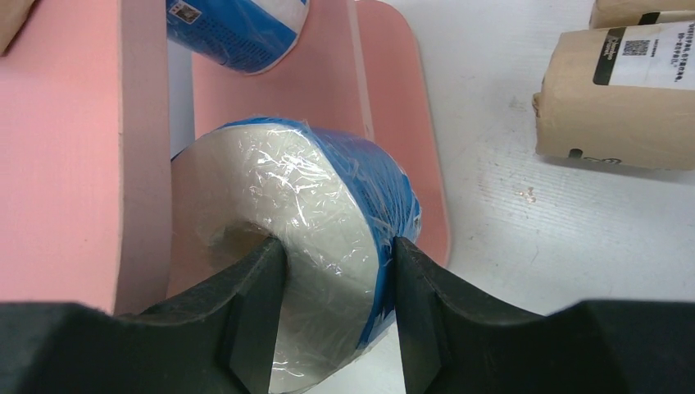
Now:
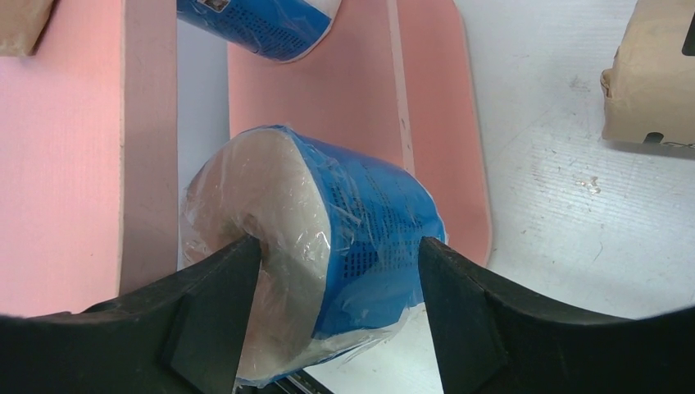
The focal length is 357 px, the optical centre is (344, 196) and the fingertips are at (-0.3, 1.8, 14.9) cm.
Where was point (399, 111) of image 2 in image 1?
[363, 121]
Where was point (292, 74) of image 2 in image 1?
[259, 85]
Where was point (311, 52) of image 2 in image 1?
[277, 65]
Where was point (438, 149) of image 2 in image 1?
[397, 160]
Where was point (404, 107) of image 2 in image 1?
[368, 119]
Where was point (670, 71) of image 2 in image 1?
[584, 97]
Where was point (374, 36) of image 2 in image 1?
[337, 52]
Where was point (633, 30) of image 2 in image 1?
[555, 60]
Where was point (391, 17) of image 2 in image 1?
[352, 36]
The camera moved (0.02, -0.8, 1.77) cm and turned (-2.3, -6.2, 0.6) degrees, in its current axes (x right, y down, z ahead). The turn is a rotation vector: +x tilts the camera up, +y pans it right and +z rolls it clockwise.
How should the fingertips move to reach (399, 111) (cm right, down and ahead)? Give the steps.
In image 1: (363, 121)
Lens distortion: small
Corrected for the turn = (363, 121) rotated by (2.3, 6.2, -0.6) degrees = (402, 105)
Disparity in y = 105 - 111 = -6 px, too small to triangulate
Depth by eye ≈ 23.5 cm
Right of the camera = (x - centre x) × depth / focal length = (399 - 344) × 23.5 / 357 = 3.6 cm
Down from the camera = (y - centre y) × depth / focal length = (111 - 196) × 23.5 / 357 = -5.6 cm
Offset = (right, down, depth) - fingertips = (3.6, -5.6, 23.5) - (-0.3, 1.8, 14.9) = (3.9, -7.4, 8.6) cm
If I closed now, would that point be between the fingertips? no
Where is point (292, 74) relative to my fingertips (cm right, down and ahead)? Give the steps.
In image 1: (259, 85)
Lens distortion: small
Corrected for the turn = (259, 85) rotated by (2.3, 6.2, -0.6) degrees = (297, 72)
Disparity in x = 297 - 292 = 5 px, too small to triangulate
Depth by eye ≈ 29.3 cm
Right of the camera = (x - centre x) × depth / focal length = (292 - 344) × 29.3 / 357 = -4.3 cm
Down from the camera = (y - centre y) × depth / focal length = (74 - 196) × 29.3 / 357 = -10.0 cm
Offset = (right, down, depth) - fingertips = (-4.3, -10.0, 29.3) - (-0.3, 1.8, 14.9) = (-4.0, -11.8, 14.4) cm
If I closed now, would that point be between the fingertips? no
